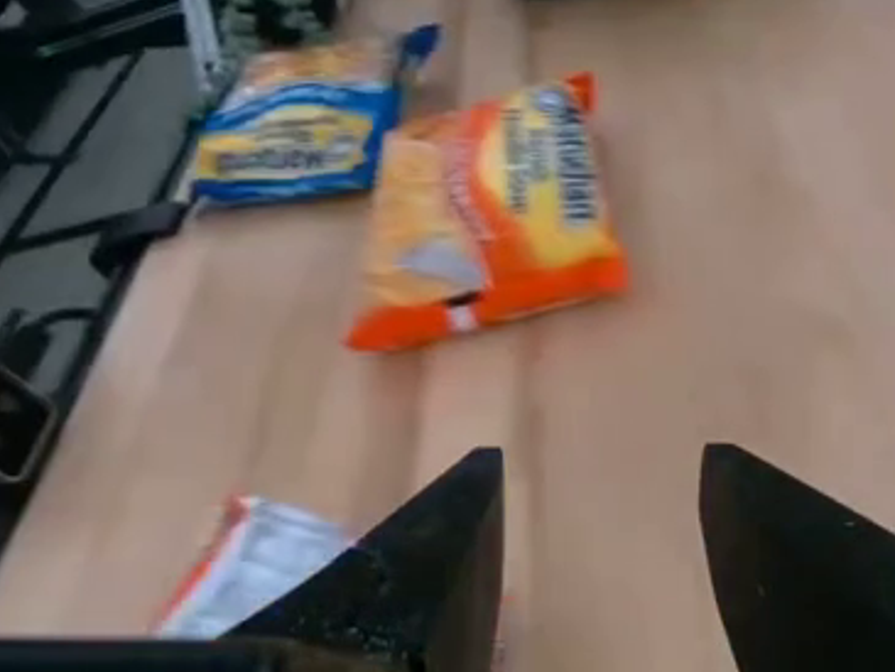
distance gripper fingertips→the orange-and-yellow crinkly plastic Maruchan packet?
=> 8.3 inches.
